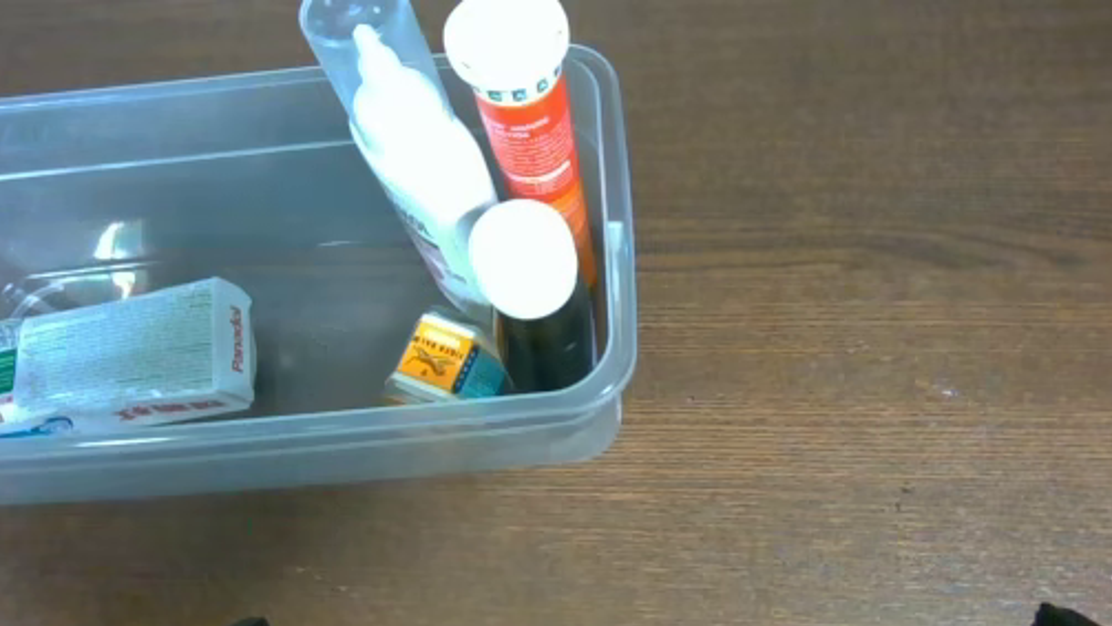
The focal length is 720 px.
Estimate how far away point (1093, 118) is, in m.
0.341
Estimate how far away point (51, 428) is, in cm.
29.2
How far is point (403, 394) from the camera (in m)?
0.300
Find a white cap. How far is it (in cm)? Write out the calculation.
Position in the image: (522, 240)
Edge pixels: (499, 207), (552, 312)
Apparent size = sqrt((552 - 499)^2 + (312 - 207)^2) = 118 px
Real size ≈ 3.4 cm
Distance from the camera = focal length * real size / apparent size = 720 * 3.4 / 118 = 20.7 cm
